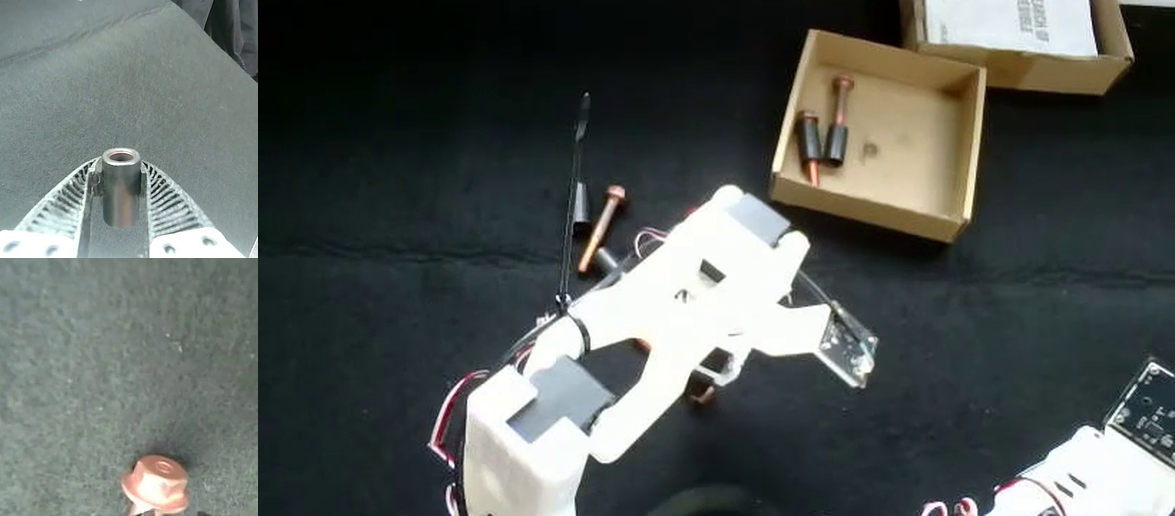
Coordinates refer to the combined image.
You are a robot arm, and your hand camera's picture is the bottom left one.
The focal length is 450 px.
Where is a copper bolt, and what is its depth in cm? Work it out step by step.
Position in the image: (155, 485)
Edge pixels: (122, 489), (187, 489)
Size in pixels = 187 − 122 = 65 px
Physical size ≈ 2.0 cm
Distance from the camera = focal length × physical size ÷ size in pixels = 450 × 2.0 ÷ 65 = 13.8 cm
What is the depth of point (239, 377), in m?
0.14
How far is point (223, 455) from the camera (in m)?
0.15
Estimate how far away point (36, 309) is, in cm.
11.2
